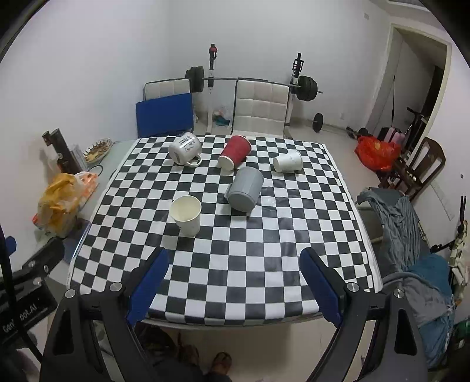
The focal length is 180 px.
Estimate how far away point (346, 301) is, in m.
0.065
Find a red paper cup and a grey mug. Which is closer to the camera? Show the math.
Red paper cup: at (235, 153), depth: about 56.5 cm
Grey mug: at (245, 189), depth: about 44.6 cm
Depths: 44.6 < 56.5
Answer: grey mug
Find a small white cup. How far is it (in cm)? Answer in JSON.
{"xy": [288, 161], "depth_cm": 56.7}
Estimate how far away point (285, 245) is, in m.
0.427
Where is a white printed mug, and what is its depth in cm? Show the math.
Pixel: (186, 149)
Opposite edges: (184, 166), (185, 132)
Size in pixels = sqrt((185 - 184)^2 + (166 - 132)^2) = 34 px
Actual size: about 11.2 cm
Distance = focal length * actual size / size in pixels = 180 * 11.2 / 34 = 59.3 cm
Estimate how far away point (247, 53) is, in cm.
167.8
